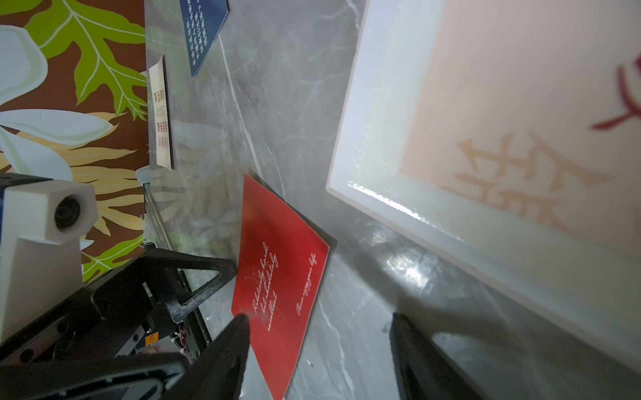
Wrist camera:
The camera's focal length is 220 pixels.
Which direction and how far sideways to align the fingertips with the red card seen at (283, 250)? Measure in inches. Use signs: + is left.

1.0

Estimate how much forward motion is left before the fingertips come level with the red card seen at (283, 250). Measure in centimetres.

5.7

